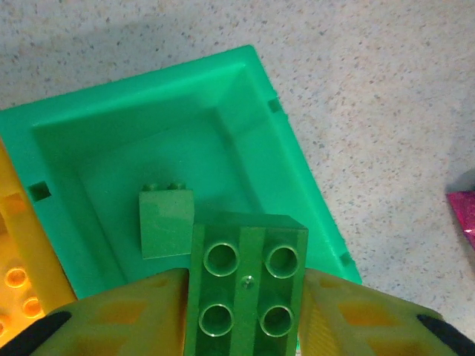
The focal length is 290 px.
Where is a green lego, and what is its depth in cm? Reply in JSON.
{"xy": [248, 268], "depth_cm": 7.8}
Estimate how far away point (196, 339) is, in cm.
7.7
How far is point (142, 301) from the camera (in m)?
0.07
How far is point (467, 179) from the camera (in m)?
0.30
